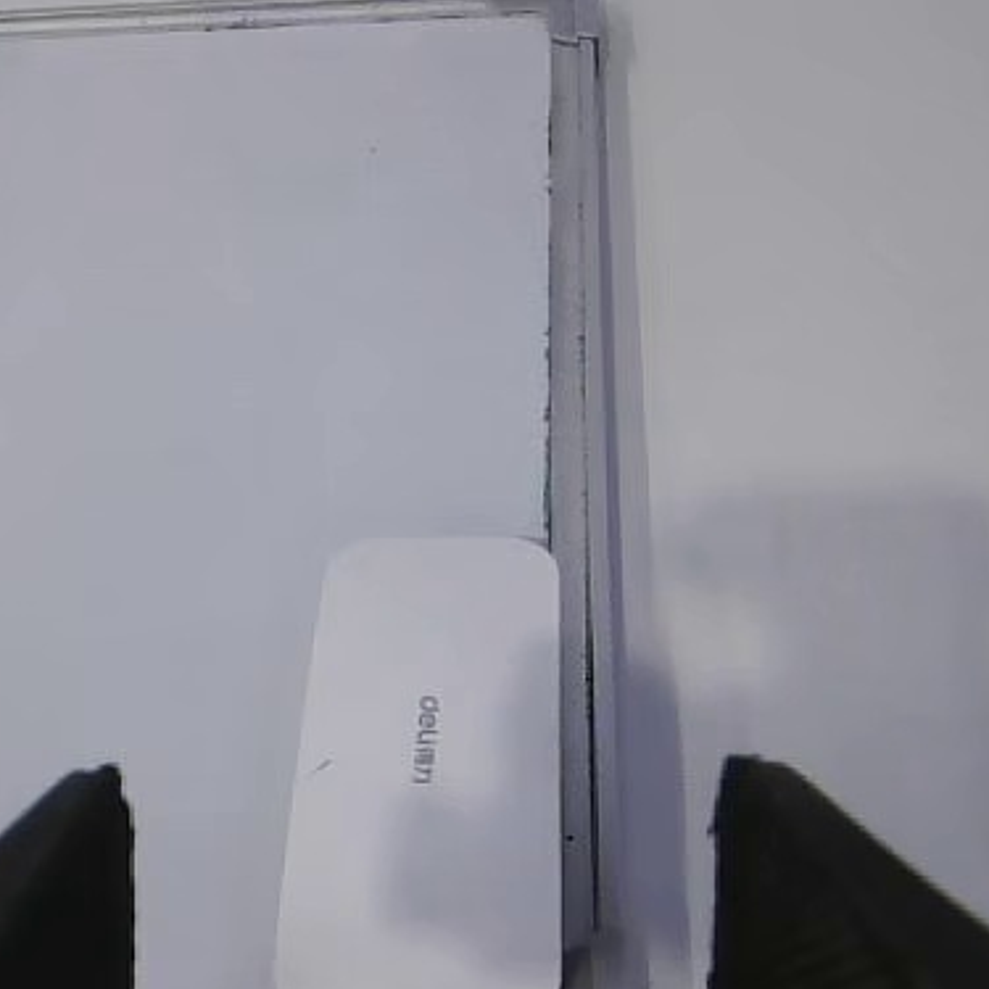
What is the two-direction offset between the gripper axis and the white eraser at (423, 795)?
right by 0.004m and down by 0.097m
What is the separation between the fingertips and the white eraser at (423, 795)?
0.180m
